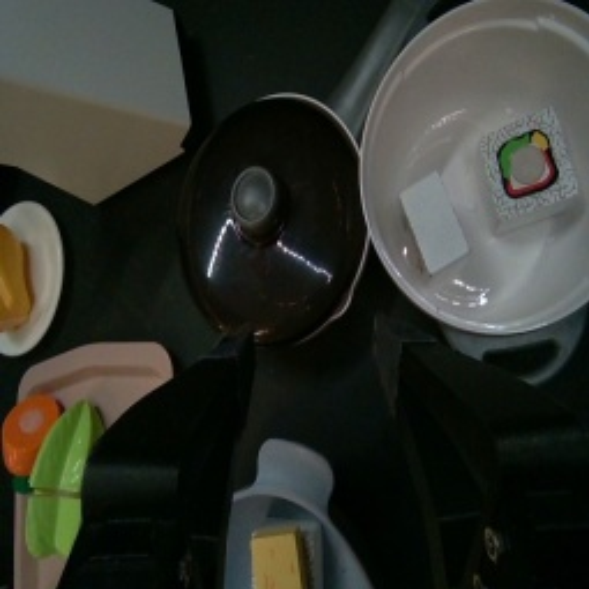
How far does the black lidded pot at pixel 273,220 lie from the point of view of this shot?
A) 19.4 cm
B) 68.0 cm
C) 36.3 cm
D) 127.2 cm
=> A
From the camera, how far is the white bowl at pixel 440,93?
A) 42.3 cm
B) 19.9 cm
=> B
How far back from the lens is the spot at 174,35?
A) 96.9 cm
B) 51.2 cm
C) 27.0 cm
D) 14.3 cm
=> C
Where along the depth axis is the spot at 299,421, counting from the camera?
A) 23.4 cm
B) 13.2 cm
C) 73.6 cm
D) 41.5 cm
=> A
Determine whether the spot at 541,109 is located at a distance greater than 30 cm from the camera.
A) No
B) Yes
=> A
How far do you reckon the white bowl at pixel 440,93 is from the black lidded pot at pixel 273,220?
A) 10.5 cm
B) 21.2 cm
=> A
